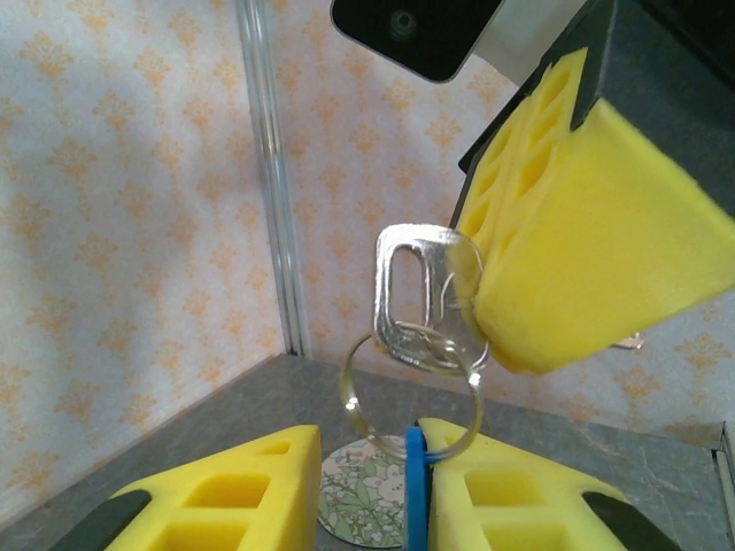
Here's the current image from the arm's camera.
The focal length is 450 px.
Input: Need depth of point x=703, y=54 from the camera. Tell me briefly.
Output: 82 mm, roughly.
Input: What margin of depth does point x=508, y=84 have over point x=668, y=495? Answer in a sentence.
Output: The gap is 135 mm.
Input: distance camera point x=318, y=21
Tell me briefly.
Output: 746 mm.
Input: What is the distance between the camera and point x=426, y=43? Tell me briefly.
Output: 126 mm or so.
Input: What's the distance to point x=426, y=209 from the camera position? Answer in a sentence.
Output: It's about 745 mm away.
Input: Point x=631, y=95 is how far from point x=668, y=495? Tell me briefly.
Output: Roughly 583 mm in a straight line.
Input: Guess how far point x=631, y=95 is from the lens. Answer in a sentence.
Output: The depth is 70 mm.
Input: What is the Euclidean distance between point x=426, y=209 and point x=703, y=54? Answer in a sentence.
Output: My estimate is 668 mm.
